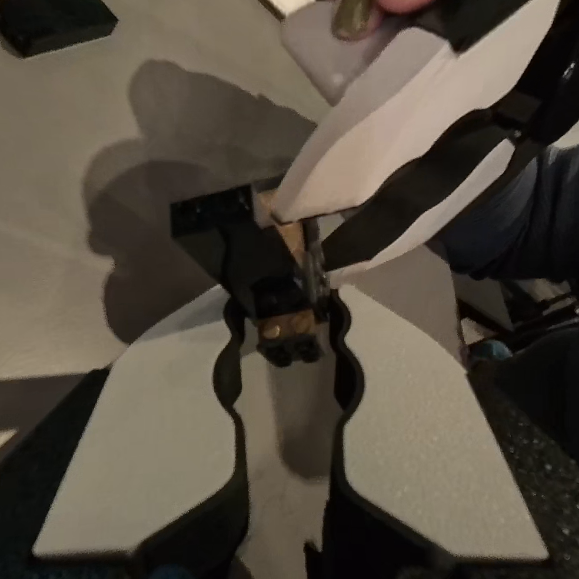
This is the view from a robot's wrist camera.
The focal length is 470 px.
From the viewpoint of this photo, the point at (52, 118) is 160mm away.
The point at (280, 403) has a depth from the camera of 173mm.
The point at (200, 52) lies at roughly 244mm from the camera.
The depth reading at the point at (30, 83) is 160mm.
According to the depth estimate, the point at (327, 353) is 205mm from the camera.
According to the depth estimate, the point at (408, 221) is 152mm from the camera.
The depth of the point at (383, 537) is 66mm.
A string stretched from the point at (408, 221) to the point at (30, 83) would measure 131mm.
